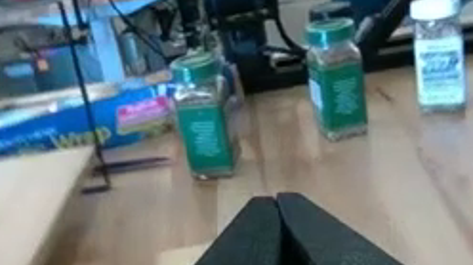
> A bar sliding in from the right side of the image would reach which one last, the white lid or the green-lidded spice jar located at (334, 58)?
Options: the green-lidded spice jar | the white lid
the green-lidded spice jar
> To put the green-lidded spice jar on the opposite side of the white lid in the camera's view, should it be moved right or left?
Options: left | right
right
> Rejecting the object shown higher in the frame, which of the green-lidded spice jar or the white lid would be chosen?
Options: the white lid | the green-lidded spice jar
the green-lidded spice jar
